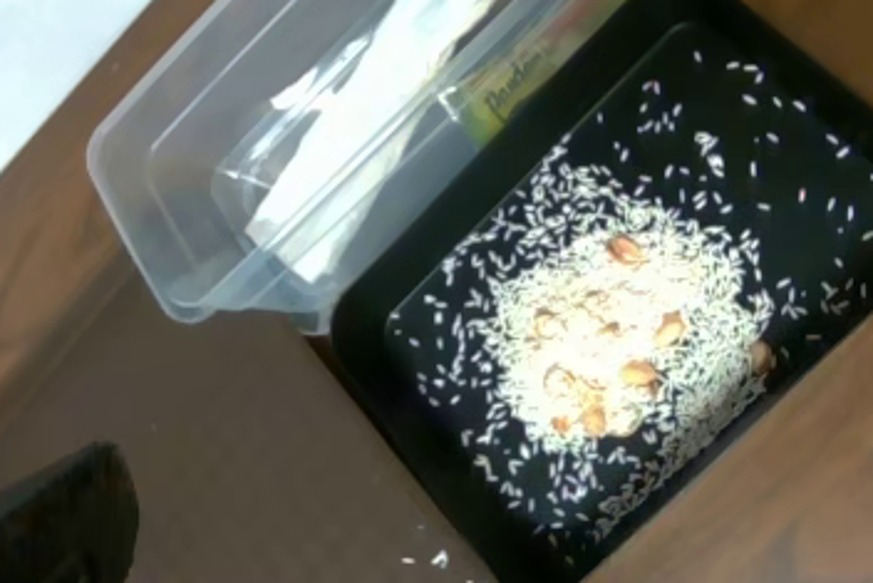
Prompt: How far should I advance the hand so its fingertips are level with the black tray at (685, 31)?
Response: 0.359 m

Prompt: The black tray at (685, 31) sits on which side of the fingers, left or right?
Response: right

